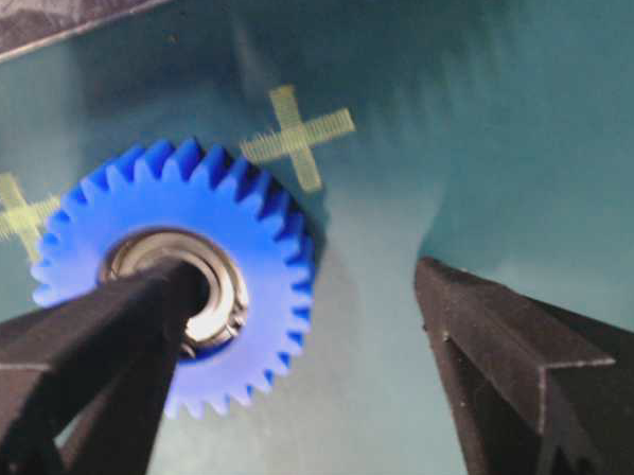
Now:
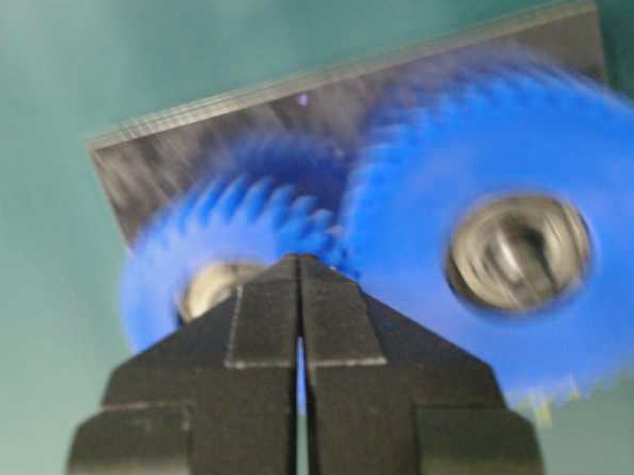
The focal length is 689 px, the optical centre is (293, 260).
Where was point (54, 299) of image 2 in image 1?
out of view
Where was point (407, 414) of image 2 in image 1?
on the gripper
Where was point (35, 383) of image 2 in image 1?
out of view
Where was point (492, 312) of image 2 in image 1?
out of view
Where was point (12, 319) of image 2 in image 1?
out of view
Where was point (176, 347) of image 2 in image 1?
on the gripper
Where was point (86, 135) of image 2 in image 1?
out of view
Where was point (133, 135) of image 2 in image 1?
out of view
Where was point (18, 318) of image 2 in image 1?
out of view
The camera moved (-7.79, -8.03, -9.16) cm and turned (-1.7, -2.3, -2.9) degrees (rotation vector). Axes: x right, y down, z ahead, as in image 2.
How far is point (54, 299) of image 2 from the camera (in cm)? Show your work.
In image 1: out of view, so can't triangulate
Depth by eye ≈ 25.0 cm
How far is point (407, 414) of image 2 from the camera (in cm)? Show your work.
In image 1: it moves with the camera, so can't triangulate
Depth by eye ≈ 8.0 cm
